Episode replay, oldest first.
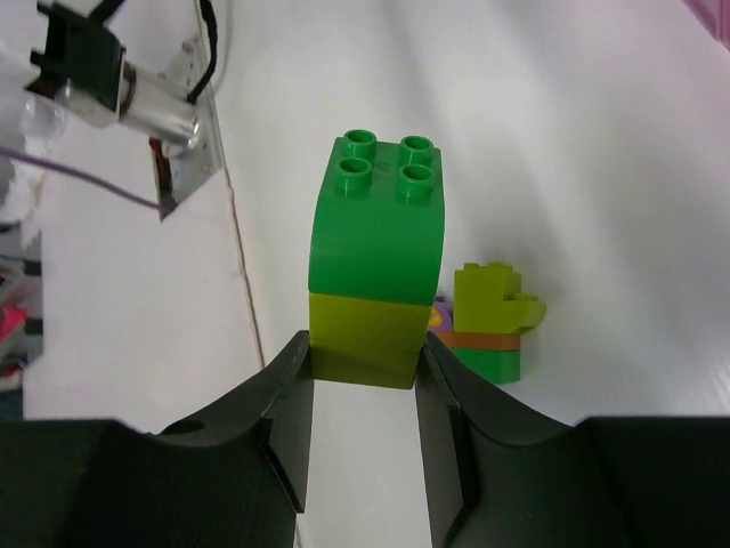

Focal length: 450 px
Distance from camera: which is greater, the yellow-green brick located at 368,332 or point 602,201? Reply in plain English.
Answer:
Point 602,201, it's more distant.
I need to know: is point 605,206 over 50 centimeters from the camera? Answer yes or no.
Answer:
no
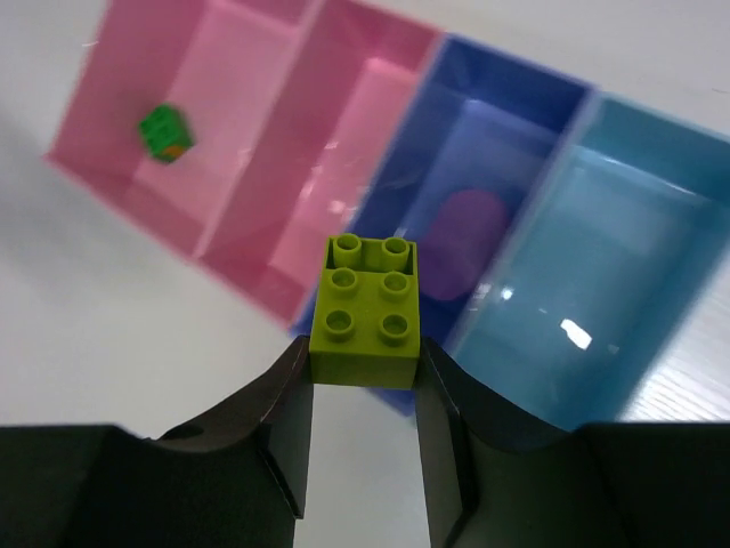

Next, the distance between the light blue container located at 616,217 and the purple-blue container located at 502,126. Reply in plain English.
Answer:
Roughly 8.3 centimeters in a straight line.
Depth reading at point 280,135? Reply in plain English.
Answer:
Depth: 26.0 centimeters.
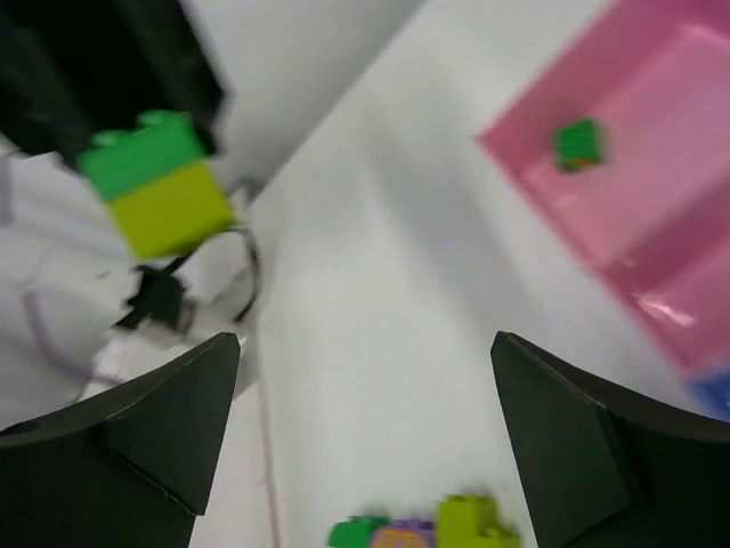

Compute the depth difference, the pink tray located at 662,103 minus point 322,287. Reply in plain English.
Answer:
Estimated -22.3 centimeters.
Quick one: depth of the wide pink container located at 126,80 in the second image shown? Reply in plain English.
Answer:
I'd say 32.0 centimeters.
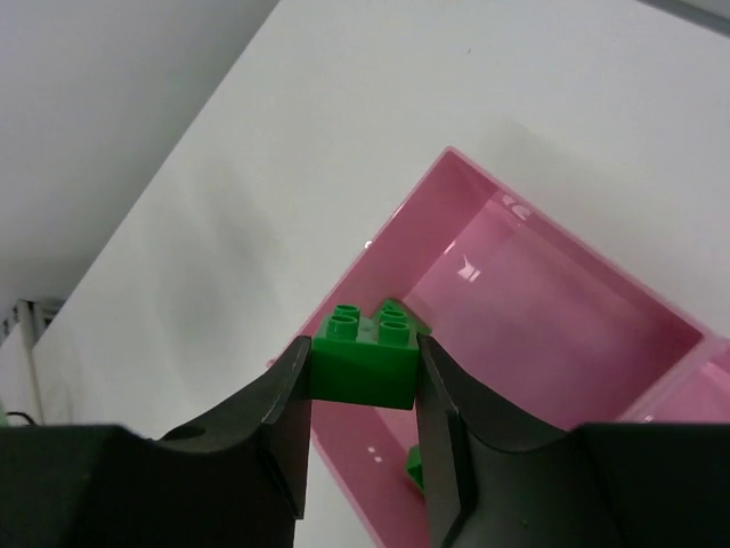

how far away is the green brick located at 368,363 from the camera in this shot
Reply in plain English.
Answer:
The depth is 12.7 centimeters.
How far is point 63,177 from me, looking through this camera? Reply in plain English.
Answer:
Roughly 57.7 centimeters from the viewpoint.
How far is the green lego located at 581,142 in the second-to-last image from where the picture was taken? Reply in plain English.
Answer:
About 33.8 centimeters.
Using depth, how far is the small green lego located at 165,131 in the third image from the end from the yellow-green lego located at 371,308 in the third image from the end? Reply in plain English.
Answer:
Close to 27.8 centimeters.
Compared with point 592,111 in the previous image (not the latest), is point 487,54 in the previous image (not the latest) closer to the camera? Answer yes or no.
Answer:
no
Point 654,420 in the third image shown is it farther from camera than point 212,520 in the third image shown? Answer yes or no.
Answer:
no
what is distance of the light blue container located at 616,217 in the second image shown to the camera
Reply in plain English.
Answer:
24.2 centimeters from the camera.
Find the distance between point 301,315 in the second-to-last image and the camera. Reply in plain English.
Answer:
Roughly 55.7 centimeters from the viewpoint.
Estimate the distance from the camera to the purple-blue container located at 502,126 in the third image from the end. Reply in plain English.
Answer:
Roughly 26.4 centimeters.
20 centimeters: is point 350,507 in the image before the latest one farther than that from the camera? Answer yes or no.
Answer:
yes
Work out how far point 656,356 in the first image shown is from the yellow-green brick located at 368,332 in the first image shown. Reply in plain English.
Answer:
Around 19.1 centimeters.
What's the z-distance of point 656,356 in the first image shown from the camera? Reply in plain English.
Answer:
23.6 centimeters, roughly.
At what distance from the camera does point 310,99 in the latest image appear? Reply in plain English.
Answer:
Roughly 41.9 centimeters from the viewpoint.
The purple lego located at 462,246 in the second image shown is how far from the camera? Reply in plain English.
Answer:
23.8 centimeters, roughly.
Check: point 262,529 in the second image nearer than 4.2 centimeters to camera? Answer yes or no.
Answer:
no
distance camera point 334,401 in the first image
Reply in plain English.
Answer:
That's 36.2 centimeters.
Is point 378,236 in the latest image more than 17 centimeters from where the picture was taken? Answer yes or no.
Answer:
yes
